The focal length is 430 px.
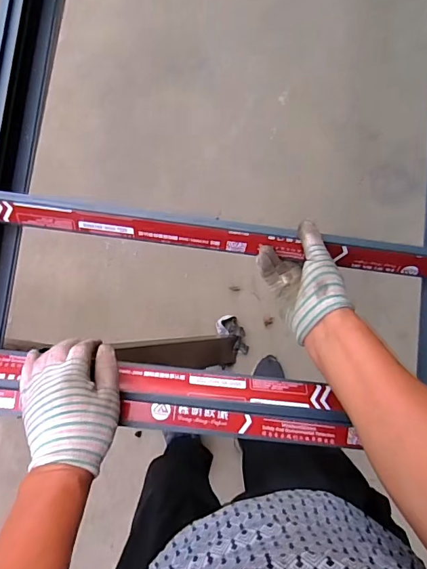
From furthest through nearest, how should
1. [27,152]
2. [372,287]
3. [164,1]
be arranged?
[372,287] > [164,1] > [27,152]

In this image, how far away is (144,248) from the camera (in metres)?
1.333

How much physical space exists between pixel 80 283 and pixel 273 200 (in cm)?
66.5

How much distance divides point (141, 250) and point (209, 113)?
480mm

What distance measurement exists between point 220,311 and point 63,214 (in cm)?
87.1

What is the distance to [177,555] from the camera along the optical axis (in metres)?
0.445

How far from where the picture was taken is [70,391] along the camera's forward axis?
0.453m

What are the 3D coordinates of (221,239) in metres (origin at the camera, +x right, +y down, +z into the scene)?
(0.011, -0.058, 0.543)

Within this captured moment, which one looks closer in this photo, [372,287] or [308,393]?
[308,393]

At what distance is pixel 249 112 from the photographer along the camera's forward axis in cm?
131.9

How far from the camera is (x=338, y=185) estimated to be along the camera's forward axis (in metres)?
1.378

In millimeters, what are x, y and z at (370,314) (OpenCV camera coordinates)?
(540, 101, 1478)

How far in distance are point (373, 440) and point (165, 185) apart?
3.705ft

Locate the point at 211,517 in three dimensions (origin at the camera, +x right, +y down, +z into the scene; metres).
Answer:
(-0.002, 0.244, 0.472)

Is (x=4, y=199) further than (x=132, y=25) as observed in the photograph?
No

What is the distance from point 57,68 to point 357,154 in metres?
0.969

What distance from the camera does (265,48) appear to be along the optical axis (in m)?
1.238

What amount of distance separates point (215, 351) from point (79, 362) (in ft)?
2.848

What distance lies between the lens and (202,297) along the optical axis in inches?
53.81

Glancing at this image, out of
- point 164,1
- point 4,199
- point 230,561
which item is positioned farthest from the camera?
point 164,1

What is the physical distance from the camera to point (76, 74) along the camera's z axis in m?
1.300

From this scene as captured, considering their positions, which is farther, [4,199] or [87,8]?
[87,8]

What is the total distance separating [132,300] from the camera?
4.449 ft
